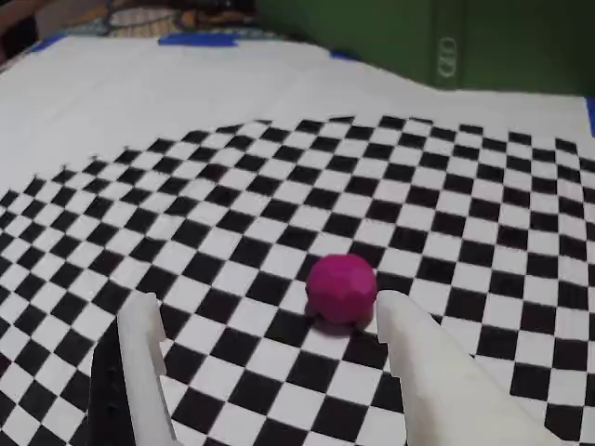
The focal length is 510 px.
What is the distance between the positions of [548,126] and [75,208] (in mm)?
376

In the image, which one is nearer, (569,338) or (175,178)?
(569,338)

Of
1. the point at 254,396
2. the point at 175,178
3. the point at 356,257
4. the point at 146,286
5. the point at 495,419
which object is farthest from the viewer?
the point at 175,178

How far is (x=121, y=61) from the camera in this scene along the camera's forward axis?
52.1cm

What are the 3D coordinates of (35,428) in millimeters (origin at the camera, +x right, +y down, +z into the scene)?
(-147, 103, 186)

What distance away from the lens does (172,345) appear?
0.235 meters

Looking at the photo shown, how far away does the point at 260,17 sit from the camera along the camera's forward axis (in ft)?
1.835

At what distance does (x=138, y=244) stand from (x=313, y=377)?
0.454ft

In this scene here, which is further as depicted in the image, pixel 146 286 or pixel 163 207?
pixel 163 207

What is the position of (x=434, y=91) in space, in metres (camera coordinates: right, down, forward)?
(0.089, -0.113, 0.433)

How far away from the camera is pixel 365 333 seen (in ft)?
0.791

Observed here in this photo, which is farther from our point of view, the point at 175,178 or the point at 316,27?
the point at 316,27

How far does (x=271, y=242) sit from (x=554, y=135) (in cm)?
24.9

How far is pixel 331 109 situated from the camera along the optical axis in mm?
406

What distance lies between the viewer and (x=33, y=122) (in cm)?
42.3

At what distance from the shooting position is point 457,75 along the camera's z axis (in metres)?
0.425

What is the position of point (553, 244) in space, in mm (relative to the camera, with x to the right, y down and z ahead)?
(132, 15, 281)

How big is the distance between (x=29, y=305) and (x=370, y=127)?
27.7cm

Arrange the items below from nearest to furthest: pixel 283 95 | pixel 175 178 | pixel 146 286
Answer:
pixel 146 286 → pixel 175 178 → pixel 283 95

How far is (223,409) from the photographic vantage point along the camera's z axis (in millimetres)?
209

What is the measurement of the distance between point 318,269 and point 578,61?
34.6cm

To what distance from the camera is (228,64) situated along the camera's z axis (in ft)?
1.594

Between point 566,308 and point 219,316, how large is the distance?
0.182 meters
